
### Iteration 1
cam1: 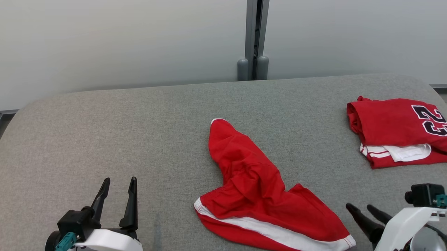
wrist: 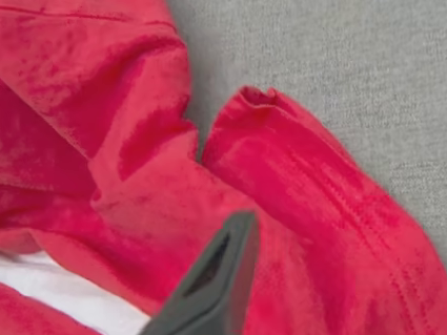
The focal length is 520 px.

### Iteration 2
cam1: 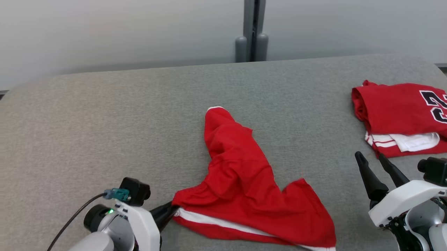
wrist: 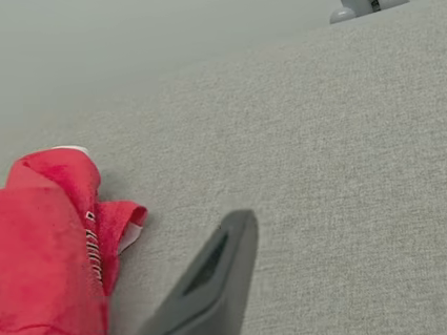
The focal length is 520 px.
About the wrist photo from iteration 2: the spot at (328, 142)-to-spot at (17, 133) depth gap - 24.7 centimetres
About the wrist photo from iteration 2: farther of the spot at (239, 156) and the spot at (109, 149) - the spot at (109, 149)
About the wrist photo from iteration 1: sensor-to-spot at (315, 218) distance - 18.2 centimetres
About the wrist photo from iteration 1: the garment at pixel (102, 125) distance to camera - 21.6 centimetres
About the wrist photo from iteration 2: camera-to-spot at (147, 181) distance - 35.1 centimetres
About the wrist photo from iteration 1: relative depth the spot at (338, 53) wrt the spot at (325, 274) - 3.4 centimetres
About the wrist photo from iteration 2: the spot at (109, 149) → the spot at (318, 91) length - 16.3 centimetres
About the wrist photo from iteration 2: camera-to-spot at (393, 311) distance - 19.8 centimetres
